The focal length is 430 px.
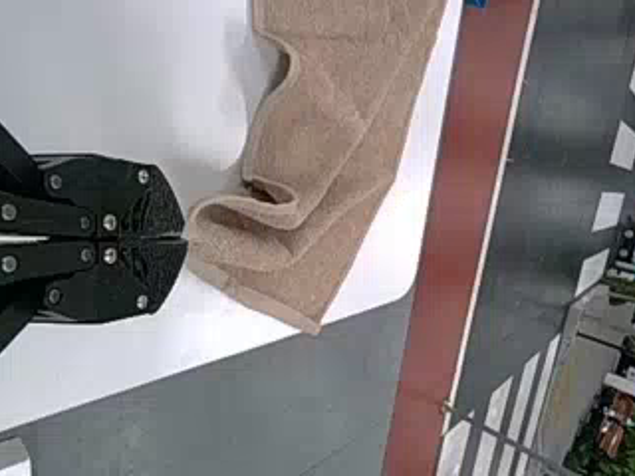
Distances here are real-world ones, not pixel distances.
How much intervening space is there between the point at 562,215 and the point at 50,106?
4955 millimetres

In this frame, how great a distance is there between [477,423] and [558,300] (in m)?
3.012

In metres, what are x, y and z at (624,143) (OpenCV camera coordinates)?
(4.368, -1.344, 5.956)

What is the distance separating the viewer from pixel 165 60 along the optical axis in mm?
307

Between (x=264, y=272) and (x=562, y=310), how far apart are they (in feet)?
20.147

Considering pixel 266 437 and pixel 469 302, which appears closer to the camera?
pixel 266 437

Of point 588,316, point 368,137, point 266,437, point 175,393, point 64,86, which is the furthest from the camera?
point 588,316

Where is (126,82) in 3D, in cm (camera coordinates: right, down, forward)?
(-12.8, -10.5, 29.1)

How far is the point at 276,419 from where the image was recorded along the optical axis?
1757mm

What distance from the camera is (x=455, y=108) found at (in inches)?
88.06

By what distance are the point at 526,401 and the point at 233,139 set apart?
592.1 centimetres

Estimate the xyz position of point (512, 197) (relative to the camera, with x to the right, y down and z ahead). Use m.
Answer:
(1.469, -0.306, 3.186)

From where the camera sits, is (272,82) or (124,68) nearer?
(124,68)

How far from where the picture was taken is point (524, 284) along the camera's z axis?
13.036 ft

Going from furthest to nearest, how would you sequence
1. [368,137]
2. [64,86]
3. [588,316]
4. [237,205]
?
[588,316] → [368,137] → [237,205] → [64,86]

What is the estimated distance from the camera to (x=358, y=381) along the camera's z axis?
2.159 metres

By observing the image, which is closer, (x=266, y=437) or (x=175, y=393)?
(x=175, y=393)

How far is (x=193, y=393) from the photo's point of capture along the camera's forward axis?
1409mm

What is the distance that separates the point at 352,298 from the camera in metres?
0.526

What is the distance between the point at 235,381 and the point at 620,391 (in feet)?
42.498

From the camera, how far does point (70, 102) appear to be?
0.271 meters

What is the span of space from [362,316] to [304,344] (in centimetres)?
37.8

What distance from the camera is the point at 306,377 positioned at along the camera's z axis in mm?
1831
